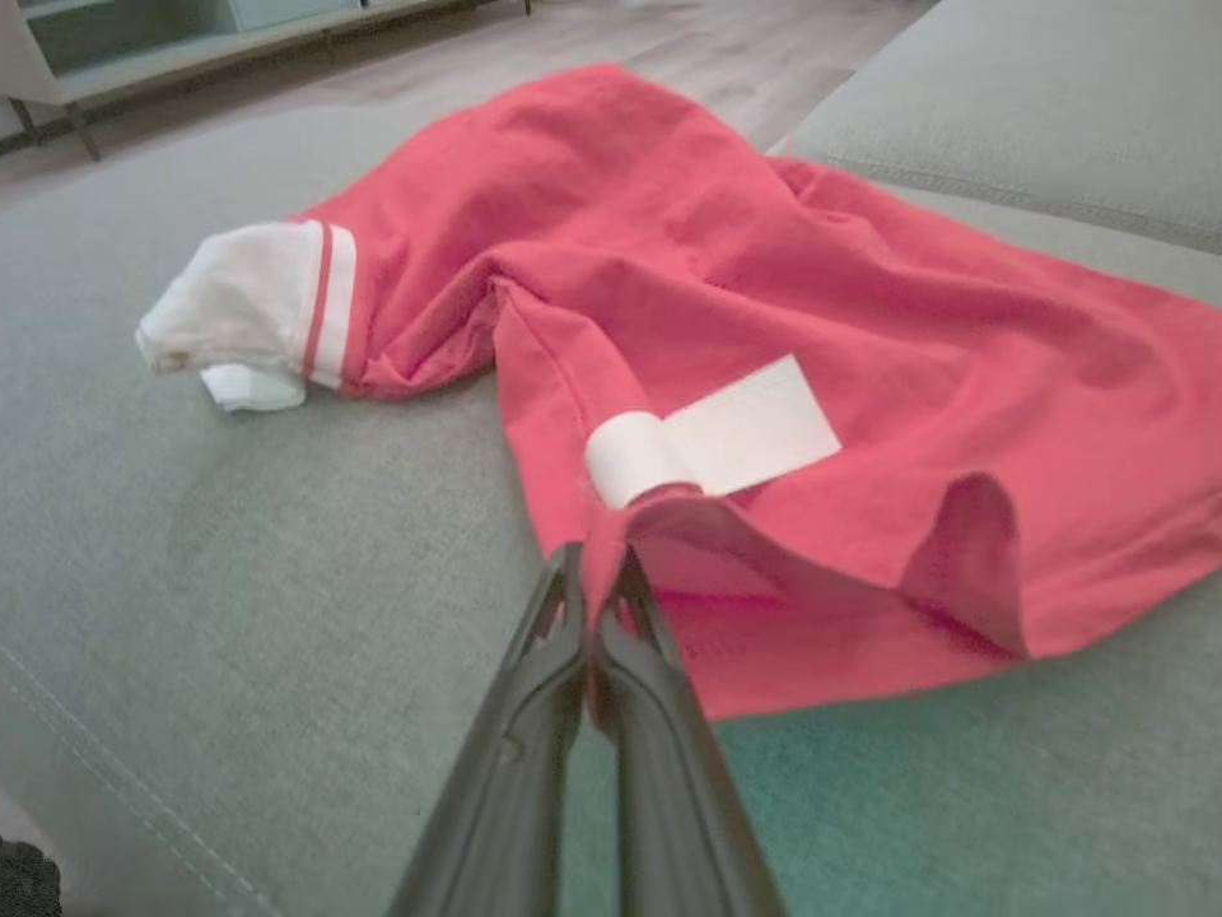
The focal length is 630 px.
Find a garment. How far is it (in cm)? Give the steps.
Pixel: (1083, 431)
Edges: (304, 247), (1169, 594)
Span in the image = √((1169 - 304)² + (594 - 247)²) = 932 px
Physical span ≈ 30.2 cm
Depth = focal length · physical span / span in the image = 630 · 30.2 / 932 = 20.4 cm
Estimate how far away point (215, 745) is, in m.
0.167
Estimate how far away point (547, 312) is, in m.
0.201
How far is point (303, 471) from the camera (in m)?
0.219
